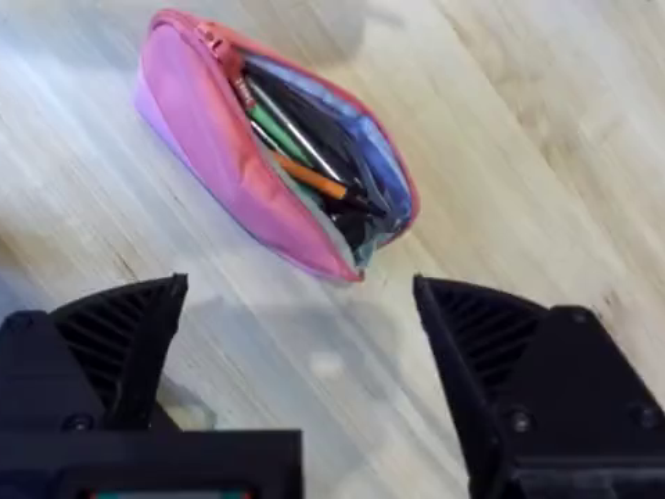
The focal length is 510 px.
distance from the bag at (219, 153) to the spot at (579, 47) (centimetres) = 34.5
distance from the spot at (324, 395) to the spot at (248, 241) (centimetres) = 13.9
distance from the spot at (9, 275) to the spot at (450, 171) (centimetres) = 36.0
